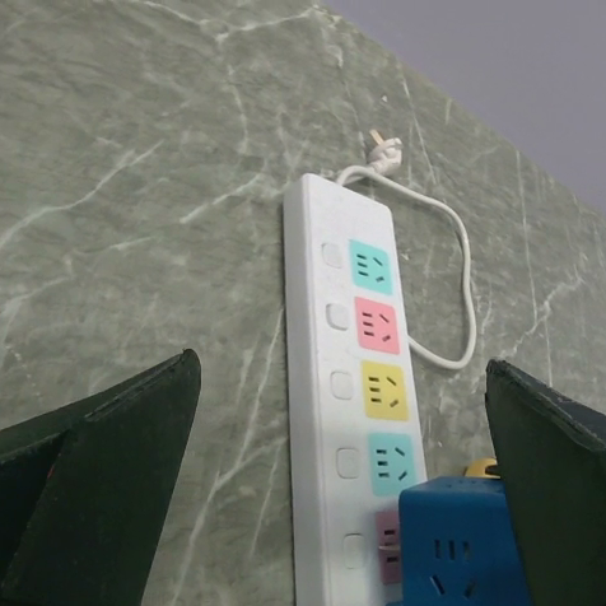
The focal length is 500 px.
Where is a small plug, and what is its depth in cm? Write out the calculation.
Pixel: (386, 155)
Edge pixels: (385, 139), (385, 175)
Apparent span = 175 - 139 = 36 px
Real span ≈ 3.1 cm
Depth = focal length × real span / apparent span = 500 × 3.1 / 36 = 43.1 cm
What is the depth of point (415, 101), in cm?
56.6
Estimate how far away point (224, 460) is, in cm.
25.0
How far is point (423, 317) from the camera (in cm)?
40.7
